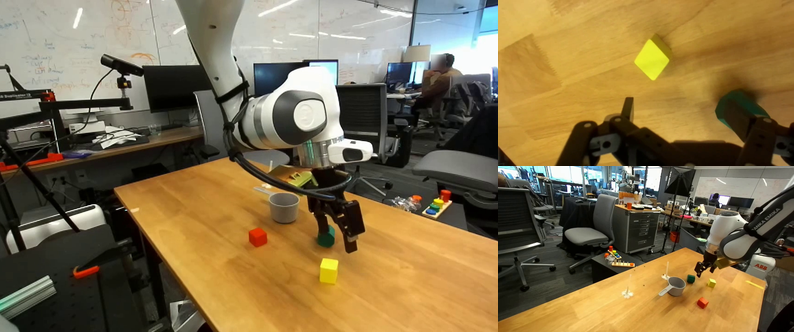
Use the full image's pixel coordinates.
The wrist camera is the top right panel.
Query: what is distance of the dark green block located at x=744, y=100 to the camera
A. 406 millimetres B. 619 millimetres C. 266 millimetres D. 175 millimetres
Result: D. 175 millimetres
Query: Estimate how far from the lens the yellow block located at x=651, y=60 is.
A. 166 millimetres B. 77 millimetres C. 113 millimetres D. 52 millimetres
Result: A. 166 millimetres
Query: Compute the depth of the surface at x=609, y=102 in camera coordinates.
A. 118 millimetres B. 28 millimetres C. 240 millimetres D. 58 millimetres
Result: C. 240 millimetres
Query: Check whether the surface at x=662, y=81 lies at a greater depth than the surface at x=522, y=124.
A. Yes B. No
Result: B. No
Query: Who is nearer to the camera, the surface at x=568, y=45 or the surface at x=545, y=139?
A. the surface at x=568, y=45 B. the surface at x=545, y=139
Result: A. the surface at x=568, y=45
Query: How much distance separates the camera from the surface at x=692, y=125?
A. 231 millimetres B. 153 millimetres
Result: A. 231 millimetres
